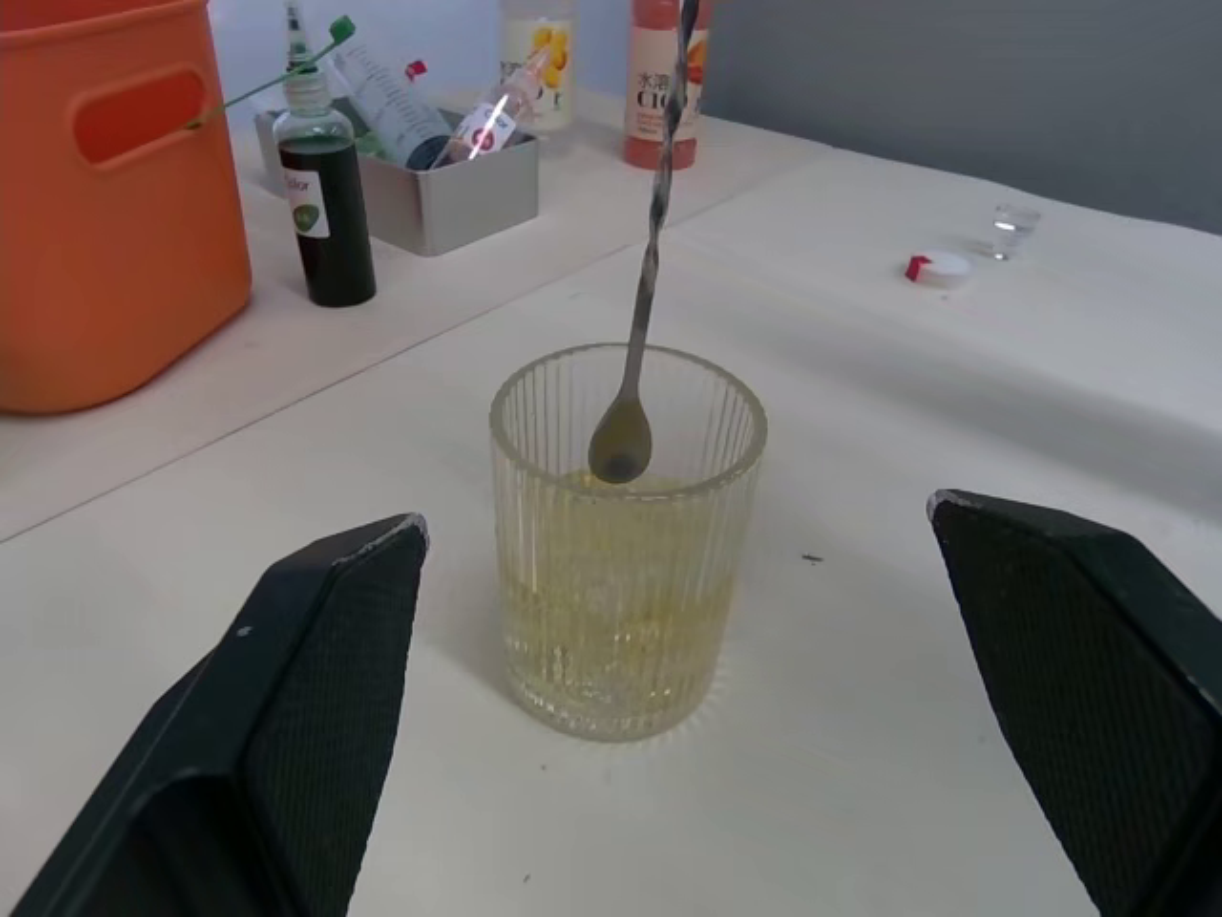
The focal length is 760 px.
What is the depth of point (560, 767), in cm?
21.2
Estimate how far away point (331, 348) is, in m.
0.39
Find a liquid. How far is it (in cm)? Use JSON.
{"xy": [337, 262], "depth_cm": 39.9}
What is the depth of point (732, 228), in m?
0.54
